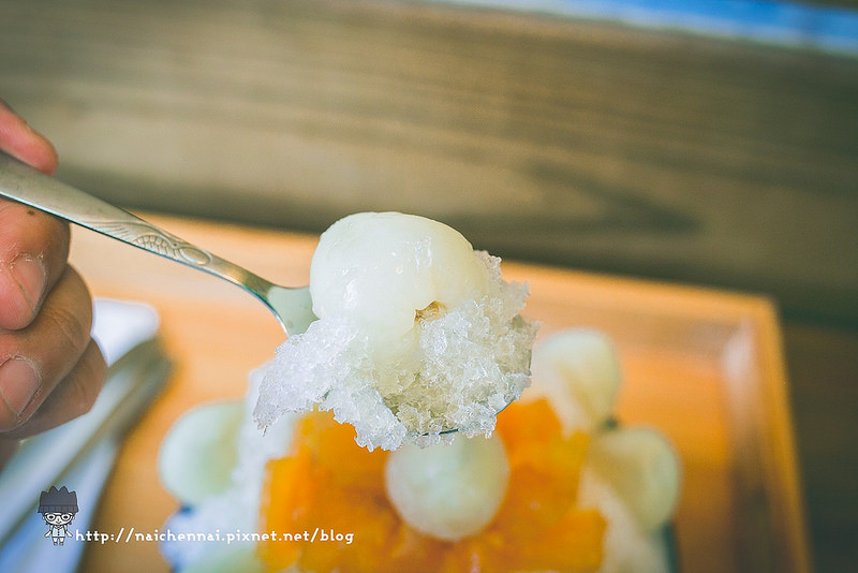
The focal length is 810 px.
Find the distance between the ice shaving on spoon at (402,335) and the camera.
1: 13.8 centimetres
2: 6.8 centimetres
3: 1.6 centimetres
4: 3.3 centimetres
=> 1
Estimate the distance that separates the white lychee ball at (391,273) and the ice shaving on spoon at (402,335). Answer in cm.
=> 1.1 centimetres.
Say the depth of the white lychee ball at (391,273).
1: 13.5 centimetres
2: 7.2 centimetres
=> 1
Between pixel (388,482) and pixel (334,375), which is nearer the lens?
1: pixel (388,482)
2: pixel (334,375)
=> 2
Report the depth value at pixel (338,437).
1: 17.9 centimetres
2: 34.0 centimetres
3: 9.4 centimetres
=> 1
